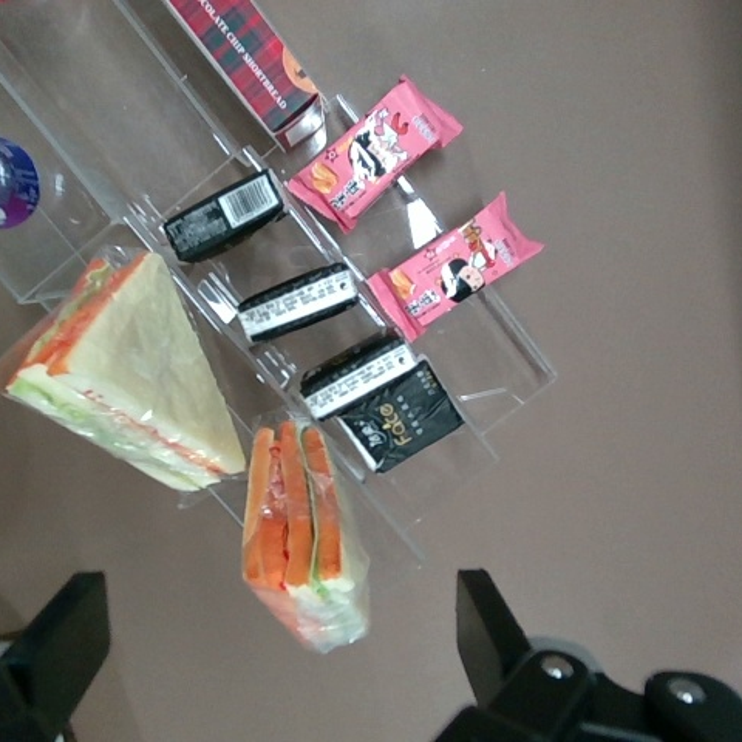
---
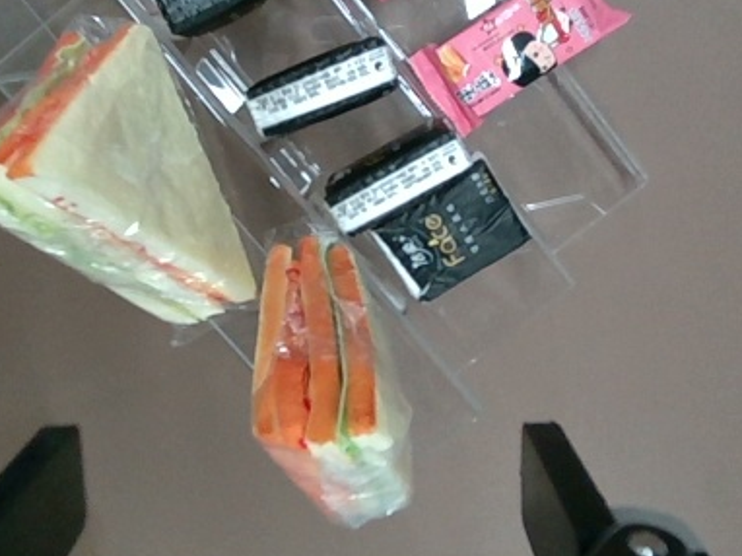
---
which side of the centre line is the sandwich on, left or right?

left

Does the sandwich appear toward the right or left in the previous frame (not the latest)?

left

